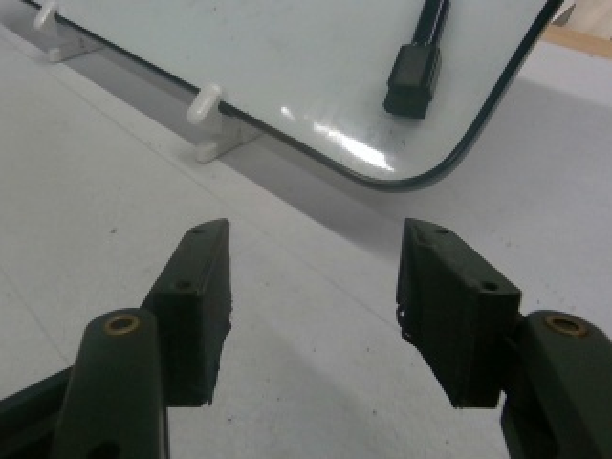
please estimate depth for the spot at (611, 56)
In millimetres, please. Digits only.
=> 365
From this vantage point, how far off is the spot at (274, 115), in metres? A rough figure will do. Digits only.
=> 0.19
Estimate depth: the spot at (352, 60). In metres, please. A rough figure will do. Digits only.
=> 0.18
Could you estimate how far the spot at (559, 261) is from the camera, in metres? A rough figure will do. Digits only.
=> 0.19
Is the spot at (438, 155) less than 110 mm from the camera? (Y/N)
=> N
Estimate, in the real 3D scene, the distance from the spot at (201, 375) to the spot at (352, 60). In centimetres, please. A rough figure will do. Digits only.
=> 15
